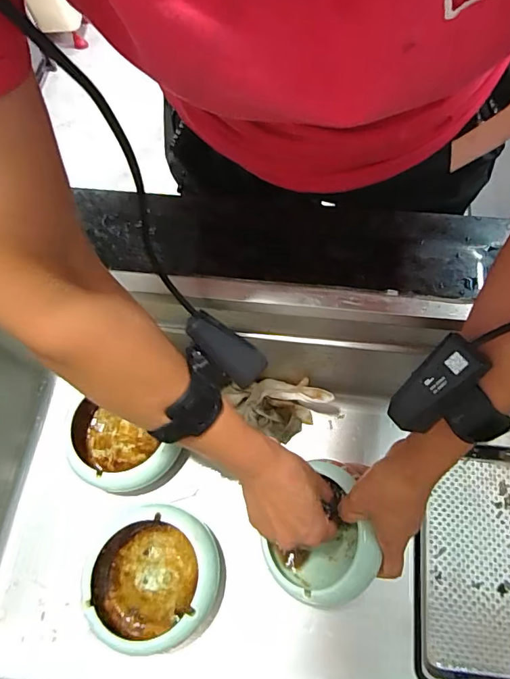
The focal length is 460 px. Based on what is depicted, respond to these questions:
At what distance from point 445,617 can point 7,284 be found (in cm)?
52.0

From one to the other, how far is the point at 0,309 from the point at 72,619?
0.392 m

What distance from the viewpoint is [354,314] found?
38.8 cm

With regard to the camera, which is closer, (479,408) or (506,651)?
(479,408)

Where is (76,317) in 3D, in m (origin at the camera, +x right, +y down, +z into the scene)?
(-0.107, -0.014, 0.286)

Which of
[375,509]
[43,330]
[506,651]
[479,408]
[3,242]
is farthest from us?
[506,651]

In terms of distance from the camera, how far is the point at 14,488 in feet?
1.734

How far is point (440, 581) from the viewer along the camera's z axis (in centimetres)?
49.5

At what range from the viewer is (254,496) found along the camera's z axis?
40.7 centimetres

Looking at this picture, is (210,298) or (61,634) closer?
(210,298)

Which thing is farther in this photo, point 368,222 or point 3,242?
point 368,222

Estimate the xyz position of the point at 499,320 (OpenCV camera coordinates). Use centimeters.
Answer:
(15.8, -1.3, 28.3)

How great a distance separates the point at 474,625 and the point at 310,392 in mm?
296

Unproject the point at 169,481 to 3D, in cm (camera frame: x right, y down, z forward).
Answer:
(-9.5, 16.1, 53.7)

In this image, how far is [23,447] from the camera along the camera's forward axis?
21.37 inches

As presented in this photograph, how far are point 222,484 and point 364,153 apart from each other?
15.21 inches

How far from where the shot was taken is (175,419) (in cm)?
34.1

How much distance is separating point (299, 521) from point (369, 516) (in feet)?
0.201

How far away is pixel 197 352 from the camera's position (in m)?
0.366

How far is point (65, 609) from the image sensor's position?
502 mm

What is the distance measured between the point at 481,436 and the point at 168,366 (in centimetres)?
23.1

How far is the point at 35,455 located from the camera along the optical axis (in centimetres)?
54.6

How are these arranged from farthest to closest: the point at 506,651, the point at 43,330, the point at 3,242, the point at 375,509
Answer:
1. the point at 506,651
2. the point at 375,509
3. the point at 43,330
4. the point at 3,242
